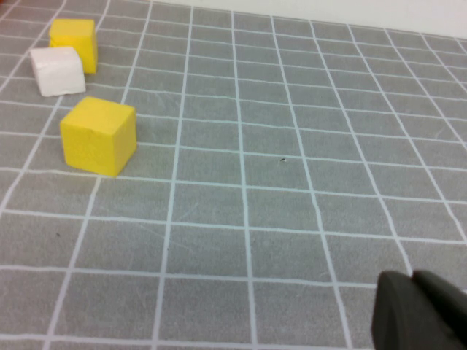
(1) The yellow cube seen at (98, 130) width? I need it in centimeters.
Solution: 5.4 centimeters
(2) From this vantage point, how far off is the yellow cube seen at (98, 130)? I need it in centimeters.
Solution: 27.6 centimeters
